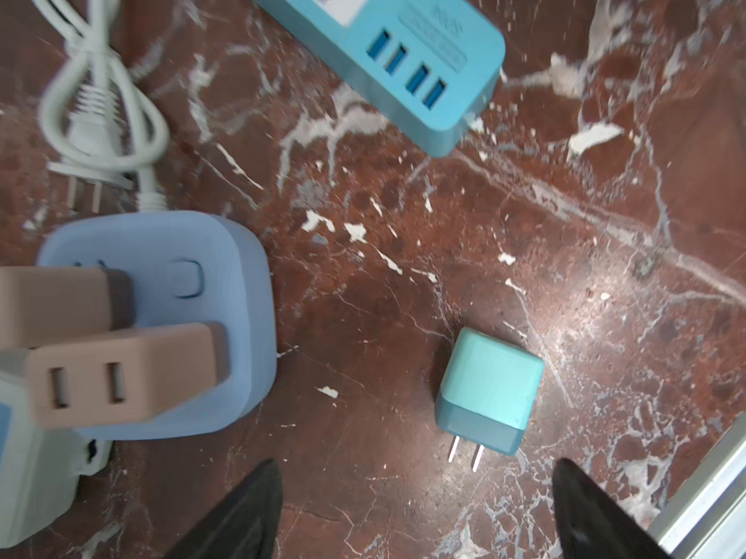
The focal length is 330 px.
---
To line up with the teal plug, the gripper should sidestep right.
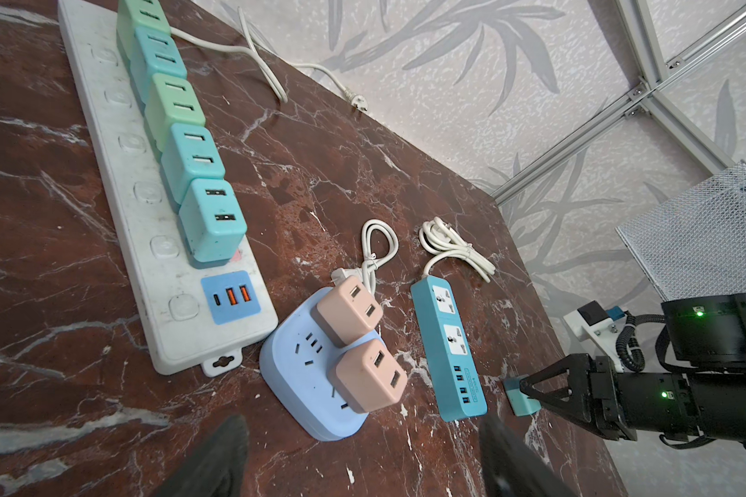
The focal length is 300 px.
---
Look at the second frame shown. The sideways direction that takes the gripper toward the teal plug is left.
